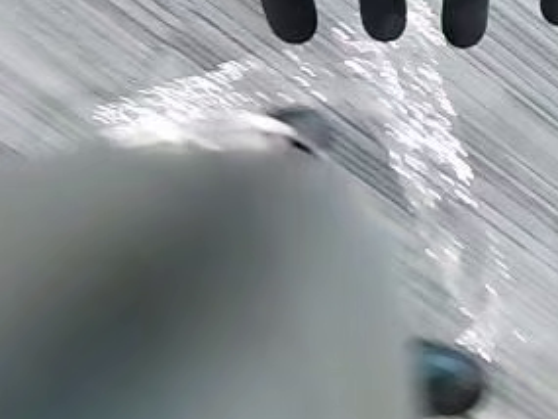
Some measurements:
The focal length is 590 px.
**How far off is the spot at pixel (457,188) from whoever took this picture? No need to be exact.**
60 cm

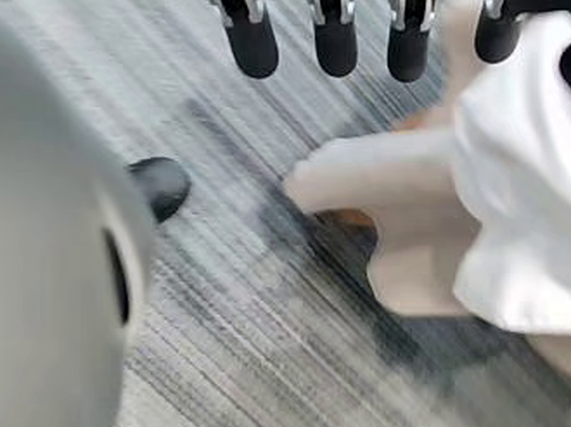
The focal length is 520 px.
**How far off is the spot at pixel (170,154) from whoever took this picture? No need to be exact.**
60 cm

